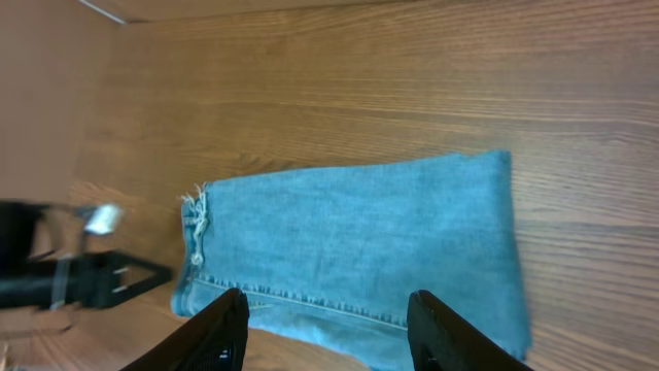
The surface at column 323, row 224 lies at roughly 0.45 m from the camera.
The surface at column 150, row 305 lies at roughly 0.59 m from the camera.
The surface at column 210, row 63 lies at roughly 0.63 m from the camera.
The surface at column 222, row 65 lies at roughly 0.61 m from the camera.
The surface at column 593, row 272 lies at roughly 0.33 m from the camera.
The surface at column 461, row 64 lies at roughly 0.42 m from the camera.
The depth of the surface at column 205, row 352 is 0.07 m.
